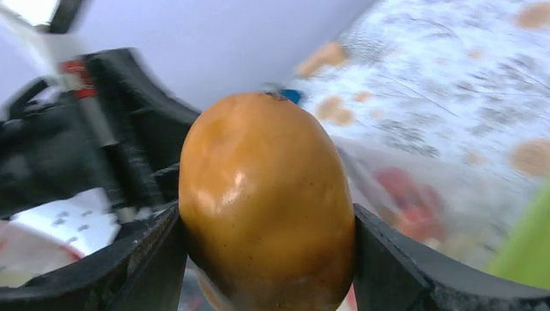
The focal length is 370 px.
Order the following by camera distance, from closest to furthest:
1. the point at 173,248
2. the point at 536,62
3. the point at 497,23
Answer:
1. the point at 173,248
2. the point at 536,62
3. the point at 497,23

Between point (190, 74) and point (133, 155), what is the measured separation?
49.3 cm

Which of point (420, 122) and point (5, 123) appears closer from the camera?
point (5, 123)

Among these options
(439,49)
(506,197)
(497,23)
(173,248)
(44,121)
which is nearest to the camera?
(173,248)

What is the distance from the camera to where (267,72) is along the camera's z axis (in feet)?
2.38

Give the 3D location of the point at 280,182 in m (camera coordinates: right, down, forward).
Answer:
(0.001, 0.008, 0.106)

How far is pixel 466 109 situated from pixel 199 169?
0.38 meters

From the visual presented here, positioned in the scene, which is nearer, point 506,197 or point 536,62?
point 506,197

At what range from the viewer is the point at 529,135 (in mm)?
349

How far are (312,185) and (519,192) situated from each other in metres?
0.30

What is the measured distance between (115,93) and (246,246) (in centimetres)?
15.1

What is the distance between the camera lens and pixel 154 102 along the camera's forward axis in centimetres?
22.1

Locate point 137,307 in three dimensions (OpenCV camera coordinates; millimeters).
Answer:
(-33, 36, 88)

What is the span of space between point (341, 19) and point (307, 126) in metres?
0.65

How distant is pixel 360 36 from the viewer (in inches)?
23.66

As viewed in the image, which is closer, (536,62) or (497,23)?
(536,62)

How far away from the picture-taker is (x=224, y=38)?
664 mm

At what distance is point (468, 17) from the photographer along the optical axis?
476mm

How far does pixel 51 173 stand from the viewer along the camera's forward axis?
0.22m

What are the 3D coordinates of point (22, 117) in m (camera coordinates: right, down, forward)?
(-0.161, -0.024, 0.233)

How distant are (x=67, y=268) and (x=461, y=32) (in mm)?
510

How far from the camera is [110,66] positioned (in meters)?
0.21

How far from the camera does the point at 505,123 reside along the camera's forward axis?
370mm
